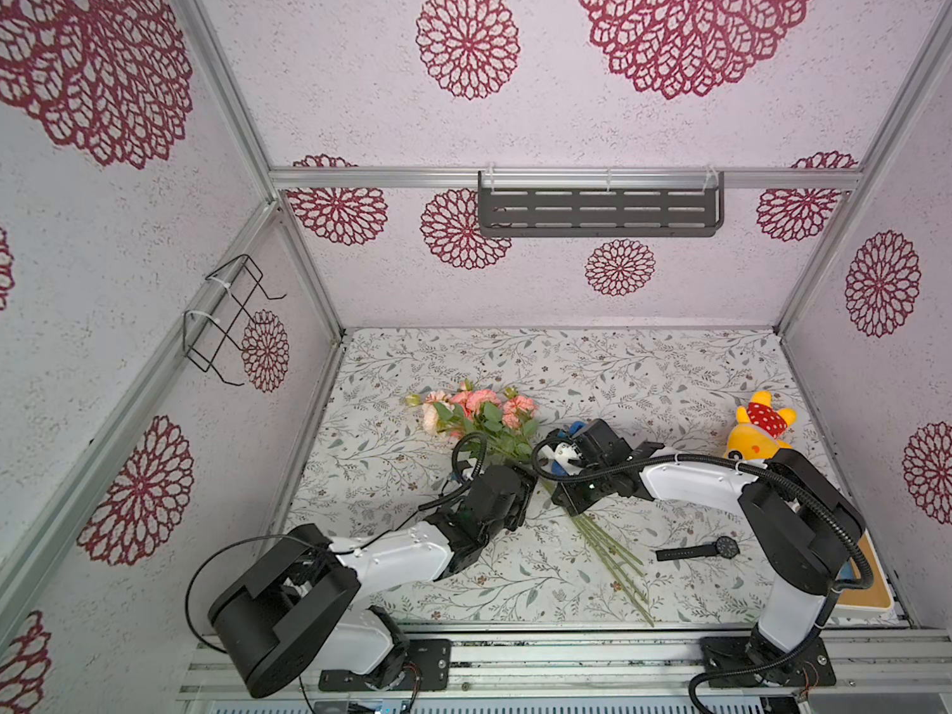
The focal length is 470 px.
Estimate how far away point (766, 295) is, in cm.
119.9
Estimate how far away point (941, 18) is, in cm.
75.4
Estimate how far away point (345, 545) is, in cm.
50.0
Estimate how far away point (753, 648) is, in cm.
69.0
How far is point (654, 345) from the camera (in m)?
1.21
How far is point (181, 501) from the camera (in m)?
0.74
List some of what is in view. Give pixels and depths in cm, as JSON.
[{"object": "wooden lid tissue box", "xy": [875, 601], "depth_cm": 76.5}, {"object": "yellow plush toy red hat", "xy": [760, 429], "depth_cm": 96.4}, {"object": "black wristwatch", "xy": [729, 547], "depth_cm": 87.1}, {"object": "right black corrugated cable", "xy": [752, 465], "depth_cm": 54.3}]
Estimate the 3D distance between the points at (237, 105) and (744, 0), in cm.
86.6
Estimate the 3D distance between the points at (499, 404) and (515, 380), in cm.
11.3
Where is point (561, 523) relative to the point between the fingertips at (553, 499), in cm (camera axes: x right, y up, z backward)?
1.6, -4.6, -0.2
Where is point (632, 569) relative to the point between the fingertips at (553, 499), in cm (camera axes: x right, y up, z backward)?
13.8, -10.4, 7.4
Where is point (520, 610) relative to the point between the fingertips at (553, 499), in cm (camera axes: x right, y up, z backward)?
-5.9, -16.4, 10.0
